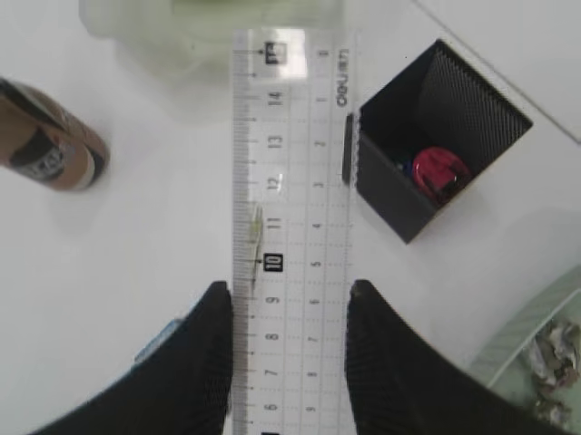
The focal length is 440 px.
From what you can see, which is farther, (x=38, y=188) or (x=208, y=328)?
(x=38, y=188)

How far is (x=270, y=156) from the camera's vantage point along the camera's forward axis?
0.113 metres

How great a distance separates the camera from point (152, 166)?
1.234 ft

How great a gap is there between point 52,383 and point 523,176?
393 millimetres

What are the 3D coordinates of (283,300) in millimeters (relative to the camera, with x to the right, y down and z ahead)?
(-2, 26, 115)

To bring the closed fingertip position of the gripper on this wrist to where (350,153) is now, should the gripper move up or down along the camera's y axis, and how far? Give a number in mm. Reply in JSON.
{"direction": "up", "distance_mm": 37}

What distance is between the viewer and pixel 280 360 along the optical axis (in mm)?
117

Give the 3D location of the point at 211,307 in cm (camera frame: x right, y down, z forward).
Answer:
(-1.8, 2.4, 10.0)

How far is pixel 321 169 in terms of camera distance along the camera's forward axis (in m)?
0.113

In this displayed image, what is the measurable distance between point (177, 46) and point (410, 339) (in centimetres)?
37.4

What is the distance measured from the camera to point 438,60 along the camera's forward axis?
0.269 meters

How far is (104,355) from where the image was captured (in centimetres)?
34.1

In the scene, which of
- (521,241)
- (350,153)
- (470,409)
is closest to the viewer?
(470,409)

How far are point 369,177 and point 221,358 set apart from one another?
0.746 feet

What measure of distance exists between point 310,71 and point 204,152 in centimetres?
27.5

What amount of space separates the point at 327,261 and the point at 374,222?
0.790 ft

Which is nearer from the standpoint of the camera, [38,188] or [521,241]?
[521,241]

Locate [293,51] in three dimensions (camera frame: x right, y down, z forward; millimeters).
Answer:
(0, -37, 111)

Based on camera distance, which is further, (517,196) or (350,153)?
(517,196)

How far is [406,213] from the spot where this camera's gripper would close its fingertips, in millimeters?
183

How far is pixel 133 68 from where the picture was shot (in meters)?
0.400

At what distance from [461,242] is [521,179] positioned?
0.224ft

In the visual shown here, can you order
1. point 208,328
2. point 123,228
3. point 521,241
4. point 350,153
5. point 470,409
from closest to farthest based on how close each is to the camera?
point 470,409 < point 208,328 < point 350,153 < point 521,241 < point 123,228

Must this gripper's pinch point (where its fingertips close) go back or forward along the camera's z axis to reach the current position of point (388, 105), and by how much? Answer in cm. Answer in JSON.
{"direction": "forward", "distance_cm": 15.8}

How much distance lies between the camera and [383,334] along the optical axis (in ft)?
0.289

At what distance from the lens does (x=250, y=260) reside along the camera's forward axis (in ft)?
0.375

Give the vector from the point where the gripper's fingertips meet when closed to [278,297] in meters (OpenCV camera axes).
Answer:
(-0.002, 0.000, -0.006)
